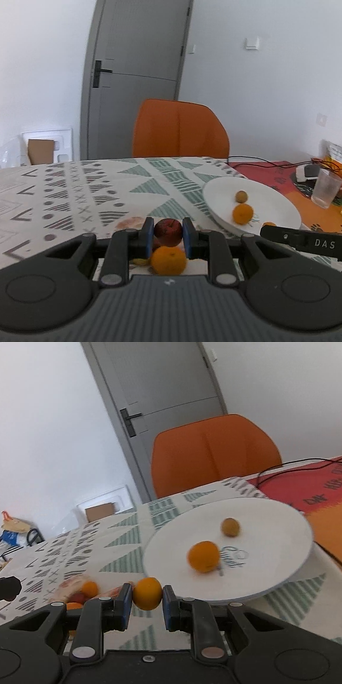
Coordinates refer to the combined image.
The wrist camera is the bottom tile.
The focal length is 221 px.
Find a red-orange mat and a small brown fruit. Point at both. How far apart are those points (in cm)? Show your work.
Red-orange mat: at (334, 507), depth ~ 26.9 cm
Small brown fruit: at (230, 526), depth ~ 28.9 cm
Offset across the image ~ 20.3 cm
Depth offset = 28.9 - 26.9 = 2.0 cm
Total distance = sqrt(offset across the image**2 + depth offset**2) = sqrt(20.3**2 + 2.0**2) = 20.4 cm
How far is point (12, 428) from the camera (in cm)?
145.7
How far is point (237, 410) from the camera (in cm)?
128.4
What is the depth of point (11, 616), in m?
0.310
